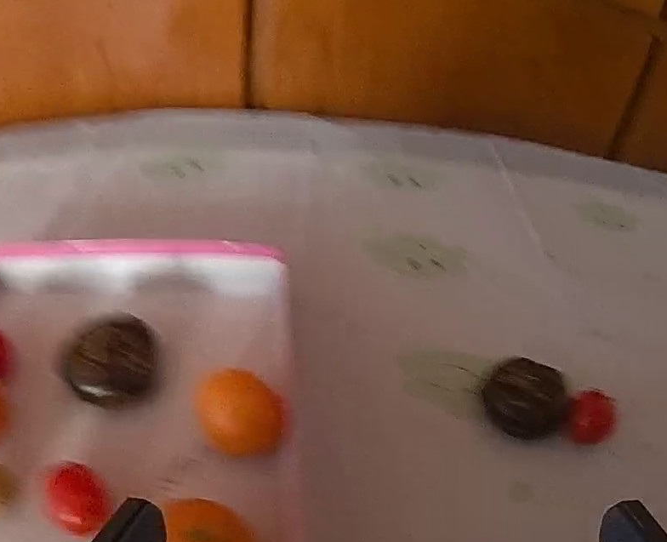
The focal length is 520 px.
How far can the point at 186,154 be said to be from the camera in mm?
398

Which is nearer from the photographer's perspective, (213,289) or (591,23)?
(213,289)

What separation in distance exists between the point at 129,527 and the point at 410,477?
0.512 feet

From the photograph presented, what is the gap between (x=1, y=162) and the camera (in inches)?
15.06

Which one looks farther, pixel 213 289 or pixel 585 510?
pixel 213 289

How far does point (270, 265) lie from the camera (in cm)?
27.4

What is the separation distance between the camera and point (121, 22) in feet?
1.345

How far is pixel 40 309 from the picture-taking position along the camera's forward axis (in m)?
0.261

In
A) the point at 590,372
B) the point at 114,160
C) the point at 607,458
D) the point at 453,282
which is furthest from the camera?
the point at 114,160

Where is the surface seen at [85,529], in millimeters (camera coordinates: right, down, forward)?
(-97, 93, 164)

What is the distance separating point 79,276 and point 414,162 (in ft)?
0.897

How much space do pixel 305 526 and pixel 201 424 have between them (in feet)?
0.197

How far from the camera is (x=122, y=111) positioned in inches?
18.38

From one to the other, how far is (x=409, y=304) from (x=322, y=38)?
0.905 ft

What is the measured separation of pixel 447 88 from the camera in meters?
0.472

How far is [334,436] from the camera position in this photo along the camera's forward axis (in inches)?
9.02

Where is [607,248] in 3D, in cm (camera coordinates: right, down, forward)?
(21.5, -2.3, 37.2)

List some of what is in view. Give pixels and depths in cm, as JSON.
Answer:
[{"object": "dark brown round fruit", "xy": [524, 396], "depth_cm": 23.1}, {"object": "cloud-print cloth worktop", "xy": [641, 265], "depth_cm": 36.2}, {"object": "small red round fruit", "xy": [590, 414], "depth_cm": 22.9}]
